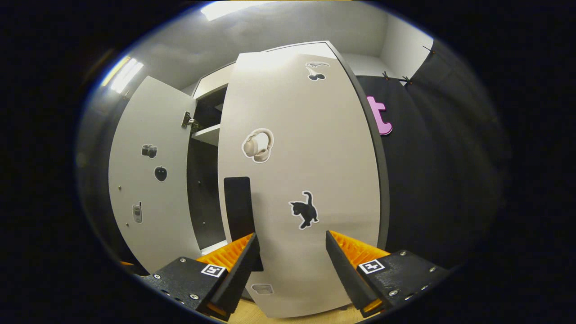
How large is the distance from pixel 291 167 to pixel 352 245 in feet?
0.51

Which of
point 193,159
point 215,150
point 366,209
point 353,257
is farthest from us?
point 215,150

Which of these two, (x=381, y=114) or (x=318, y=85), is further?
(x=381, y=114)

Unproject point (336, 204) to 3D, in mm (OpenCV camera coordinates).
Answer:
(72, 66, 202)

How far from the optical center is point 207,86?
14.77 inches

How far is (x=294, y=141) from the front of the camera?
0.754ft

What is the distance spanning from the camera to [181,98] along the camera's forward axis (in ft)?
1.04

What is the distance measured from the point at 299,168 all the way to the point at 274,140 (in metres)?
0.07

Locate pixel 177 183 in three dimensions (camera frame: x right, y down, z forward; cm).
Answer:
(-32.0, 5.8, 32.0)

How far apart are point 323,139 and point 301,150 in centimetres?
4.1

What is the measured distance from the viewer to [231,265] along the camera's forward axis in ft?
0.25

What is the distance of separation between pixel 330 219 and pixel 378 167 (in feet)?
0.39

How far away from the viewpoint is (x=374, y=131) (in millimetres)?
205

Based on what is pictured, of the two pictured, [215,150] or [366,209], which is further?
[215,150]

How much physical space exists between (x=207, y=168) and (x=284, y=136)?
1.235ft

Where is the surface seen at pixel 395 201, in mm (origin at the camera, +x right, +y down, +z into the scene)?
(507, 195, 527)

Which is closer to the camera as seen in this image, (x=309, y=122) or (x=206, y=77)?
(x=309, y=122)

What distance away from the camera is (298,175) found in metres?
0.22

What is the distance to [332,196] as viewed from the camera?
8.08 inches

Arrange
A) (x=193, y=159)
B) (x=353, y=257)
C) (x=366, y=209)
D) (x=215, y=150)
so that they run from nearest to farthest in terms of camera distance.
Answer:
1. (x=353, y=257)
2. (x=366, y=209)
3. (x=193, y=159)
4. (x=215, y=150)

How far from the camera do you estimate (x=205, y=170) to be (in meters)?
0.45

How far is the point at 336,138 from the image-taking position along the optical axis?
8.57 inches

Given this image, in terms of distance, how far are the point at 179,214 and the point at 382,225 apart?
49.0 centimetres
